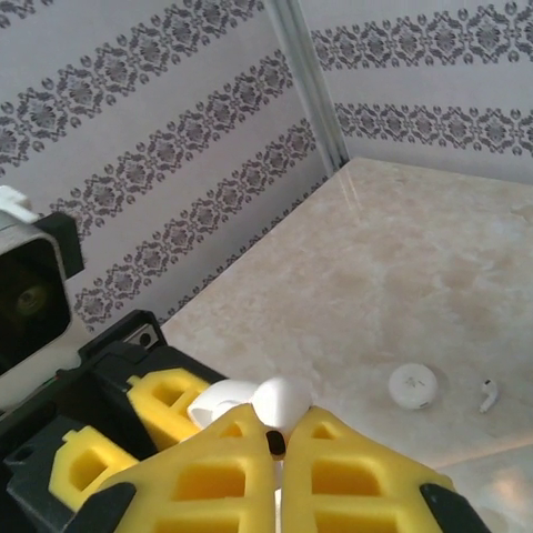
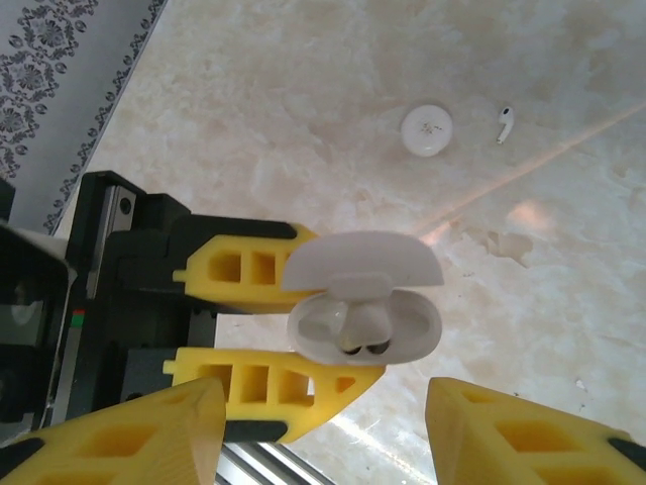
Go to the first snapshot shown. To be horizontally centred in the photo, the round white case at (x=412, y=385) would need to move left.
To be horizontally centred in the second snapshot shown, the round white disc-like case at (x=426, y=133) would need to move left.
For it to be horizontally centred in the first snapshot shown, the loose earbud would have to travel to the left.
